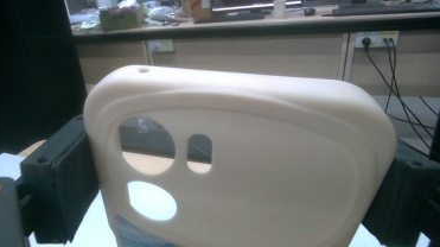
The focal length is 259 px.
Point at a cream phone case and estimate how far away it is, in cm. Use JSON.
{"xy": [269, 158], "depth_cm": 7.0}
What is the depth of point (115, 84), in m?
0.073
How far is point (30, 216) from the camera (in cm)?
6.8
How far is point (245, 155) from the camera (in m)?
0.071
